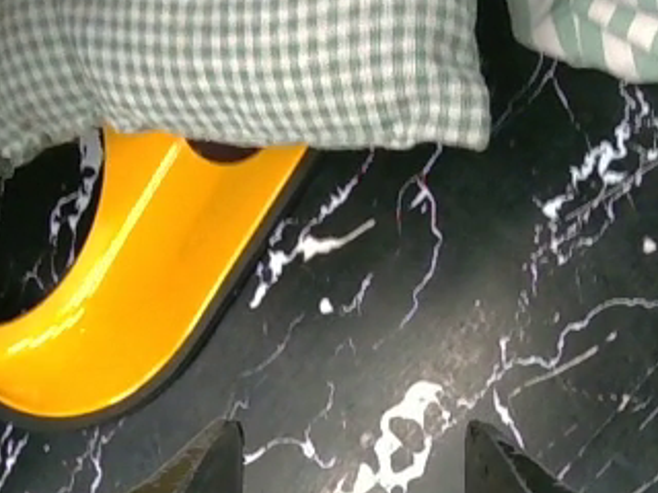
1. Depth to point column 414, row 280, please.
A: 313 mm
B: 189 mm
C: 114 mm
A
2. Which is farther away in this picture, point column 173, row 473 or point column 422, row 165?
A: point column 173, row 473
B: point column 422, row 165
B
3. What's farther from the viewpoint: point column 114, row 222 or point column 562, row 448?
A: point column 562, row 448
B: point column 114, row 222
B
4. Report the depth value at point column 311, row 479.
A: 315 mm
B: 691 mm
A
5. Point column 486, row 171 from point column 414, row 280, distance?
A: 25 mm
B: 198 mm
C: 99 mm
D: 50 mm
D
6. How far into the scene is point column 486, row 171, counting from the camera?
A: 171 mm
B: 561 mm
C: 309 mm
C
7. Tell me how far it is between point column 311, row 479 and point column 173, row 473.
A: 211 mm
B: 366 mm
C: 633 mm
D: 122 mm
A
